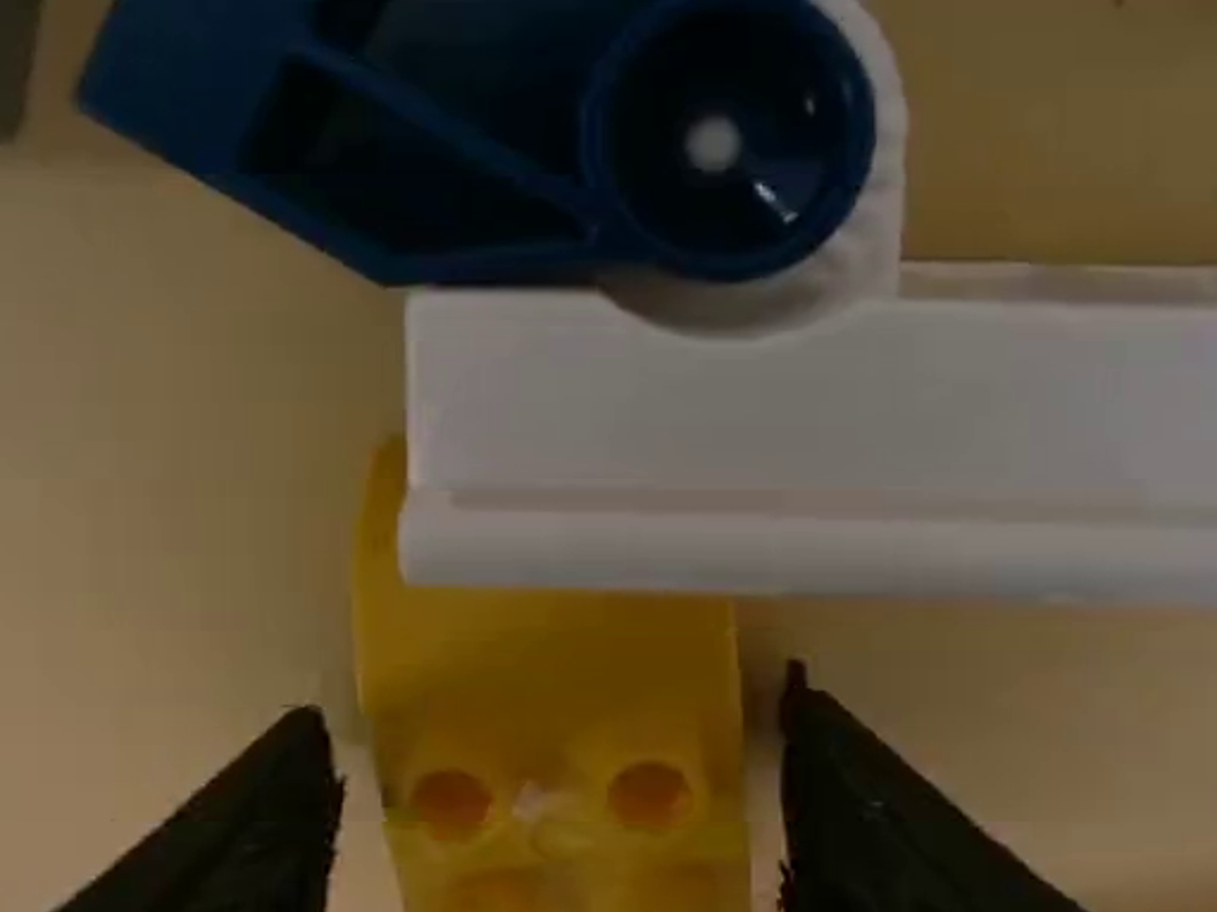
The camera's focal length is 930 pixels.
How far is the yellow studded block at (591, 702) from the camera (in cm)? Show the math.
Real size ≈ 3.2 cm
Edges: (364, 712), (742, 696)
Size in pixels = sqrt((742 - 364)^2 + (712 - 696)^2) = 378 px
Distance from the camera = focal length * real size / size in pixels = 930 * 3.2 / 378 = 7.9 cm
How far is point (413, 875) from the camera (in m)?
0.082
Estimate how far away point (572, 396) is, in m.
0.048
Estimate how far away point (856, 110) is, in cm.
4.8
